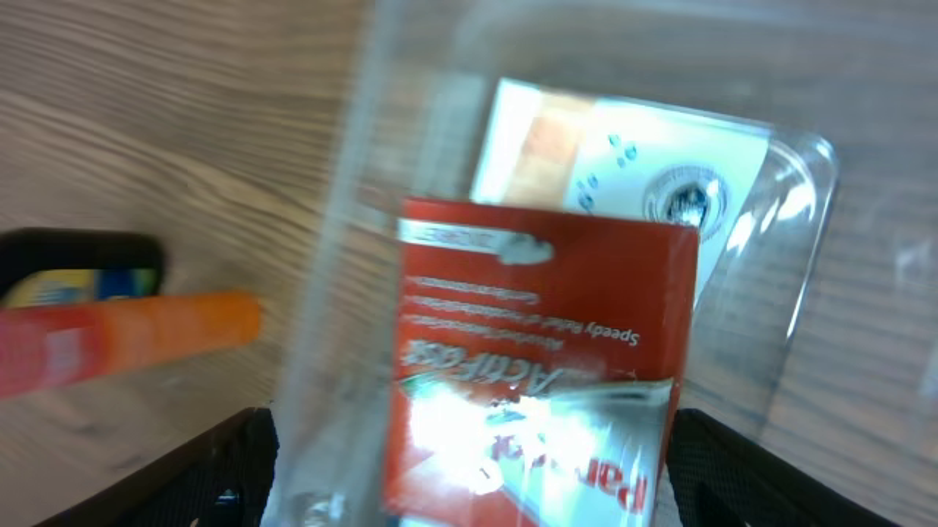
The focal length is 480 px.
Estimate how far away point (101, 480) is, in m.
0.270
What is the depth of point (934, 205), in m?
0.150
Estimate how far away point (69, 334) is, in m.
0.156
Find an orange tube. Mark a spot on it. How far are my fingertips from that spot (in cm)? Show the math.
Where the fingertips would meet: at (463, 436), depth ≈ 9.5 cm
Orange tube: at (74, 343), depth ≈ 15.6 cm
Forward = object depth − fingertip depth = 15.6 − 9.5 = 6.1 cm
Right of the fingertips ≈ -12.9 cm
Down from the fingertips ≈ -0.8 cm
Distance = √(forward² + right² + down²) = √(6.1² + (-12.9)² + (-0.8)²) = 14.3 cm
